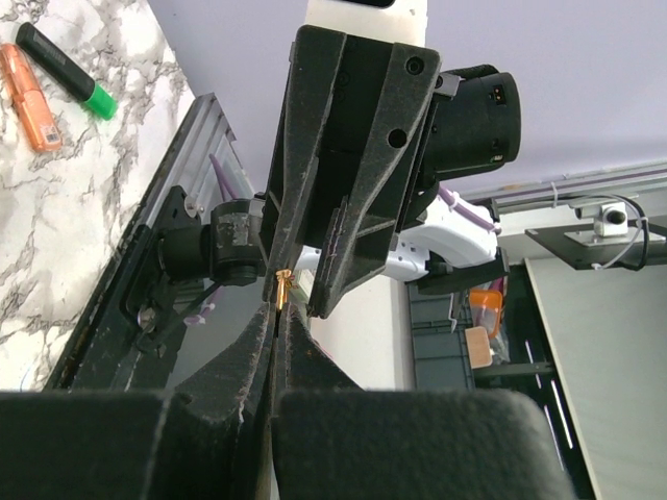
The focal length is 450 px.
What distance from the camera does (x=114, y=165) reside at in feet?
1.516

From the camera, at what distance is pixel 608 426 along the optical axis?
2.392 metres

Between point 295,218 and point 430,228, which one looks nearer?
point 295,218

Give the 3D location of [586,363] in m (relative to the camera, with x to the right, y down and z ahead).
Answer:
(1.418, 0.637, 2.617)

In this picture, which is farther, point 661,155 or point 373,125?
point 661,155

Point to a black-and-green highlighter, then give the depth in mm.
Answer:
[64,71], 389 mm

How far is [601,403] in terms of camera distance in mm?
2463

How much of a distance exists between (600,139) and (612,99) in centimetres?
6.7

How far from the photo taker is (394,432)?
32mm

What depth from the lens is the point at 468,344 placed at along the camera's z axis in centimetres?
249.9

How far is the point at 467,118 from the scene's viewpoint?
275 millimetres

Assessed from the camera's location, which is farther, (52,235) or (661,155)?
(661,155)

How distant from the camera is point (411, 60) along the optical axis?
19.2 cm

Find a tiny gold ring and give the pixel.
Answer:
(281, 286)

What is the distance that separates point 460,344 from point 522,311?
0.742 m

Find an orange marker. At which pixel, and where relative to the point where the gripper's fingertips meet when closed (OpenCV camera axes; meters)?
[27,96], offset (-0.231, -0.146, 0.200)

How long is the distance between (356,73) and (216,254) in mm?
309

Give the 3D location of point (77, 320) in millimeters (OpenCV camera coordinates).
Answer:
(-228, 63, 384)

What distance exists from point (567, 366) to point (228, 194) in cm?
253.5

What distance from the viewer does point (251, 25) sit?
2.064 ft
